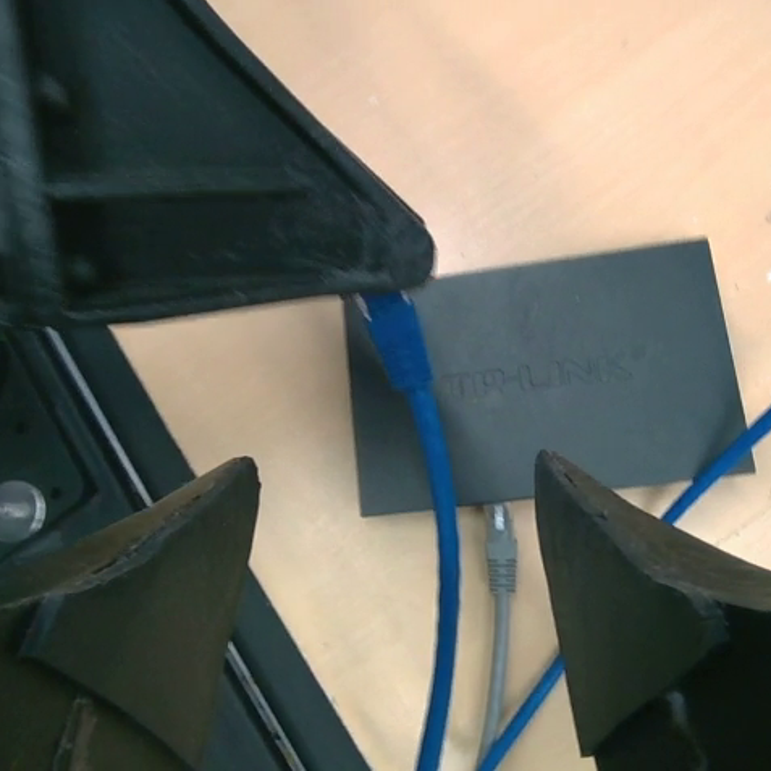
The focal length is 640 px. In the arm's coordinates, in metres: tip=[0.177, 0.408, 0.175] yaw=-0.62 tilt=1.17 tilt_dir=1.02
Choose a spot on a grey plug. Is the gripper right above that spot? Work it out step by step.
Grey plug: at (497, 555)
Where the gripper would land: (454, 521)
Gap right in the picture: about 0.018 m
Gap up in the picture: about -0.015 m
Picture right, in the arm's axes = (cos(yaw), sin(yaw)) = (cos(-0.62), sin(-0.62)) = (0.814, -0.581)
Picture up, in the arm's axes = (-sin(yaw), cos(yaw)) = (0.581, 0.814)
Move = gap right * picture right + gap up * picture up = 0.018 * (0.814, -0.581) + (-0.015) * (0.581, 0.814) = (0.006, -0.023) m
Target = tip + move = (0.177, 0.408) + (0.006, -0.023) = (0.183, 0.385) m
Distance to move = sqrt(0.006^2 + (-0.023)^2) = 0.024 m
Lined up (within 0.02 m)? 0.024 >= 0.02, so no
